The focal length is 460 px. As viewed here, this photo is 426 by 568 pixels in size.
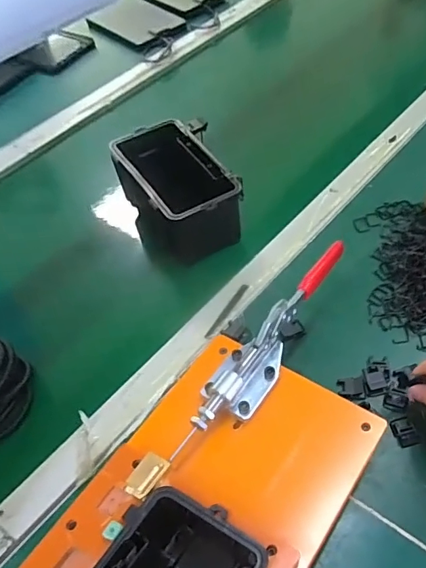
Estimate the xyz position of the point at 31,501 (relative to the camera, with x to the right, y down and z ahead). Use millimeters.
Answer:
(-173, 212, 429)

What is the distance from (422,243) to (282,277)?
182 millimetres

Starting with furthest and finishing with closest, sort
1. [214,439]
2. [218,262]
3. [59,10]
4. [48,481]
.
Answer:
[218,262] > [48,481] > [214,439] > [59,10]

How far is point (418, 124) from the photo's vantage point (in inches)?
29.18

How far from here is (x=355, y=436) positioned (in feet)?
1.150

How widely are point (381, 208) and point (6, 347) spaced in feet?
1.595

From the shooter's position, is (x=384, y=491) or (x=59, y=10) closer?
(x=59, y=10)

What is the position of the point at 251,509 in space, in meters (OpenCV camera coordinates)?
(0.030, 0.180, 0.329)

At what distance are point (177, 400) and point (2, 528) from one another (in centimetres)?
20.7

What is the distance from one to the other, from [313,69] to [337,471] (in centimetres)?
102.3

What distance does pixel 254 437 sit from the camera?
14.29 inches

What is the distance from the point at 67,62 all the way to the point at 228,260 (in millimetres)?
527

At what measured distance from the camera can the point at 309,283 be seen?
426 millimetres

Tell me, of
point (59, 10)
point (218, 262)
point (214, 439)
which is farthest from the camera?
point (218, 262)

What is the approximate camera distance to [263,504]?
0.332 m

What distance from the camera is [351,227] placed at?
24.37 inches

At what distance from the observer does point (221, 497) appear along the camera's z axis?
0.334 meters

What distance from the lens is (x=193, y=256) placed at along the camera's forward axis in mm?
635

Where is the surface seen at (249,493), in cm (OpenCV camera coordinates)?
(2.9, 16.9, 33.6)

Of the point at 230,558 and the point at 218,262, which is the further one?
the point at 218,262

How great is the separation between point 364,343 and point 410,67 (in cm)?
141.8

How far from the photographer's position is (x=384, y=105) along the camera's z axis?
1529 mm

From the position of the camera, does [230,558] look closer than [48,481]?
Yes
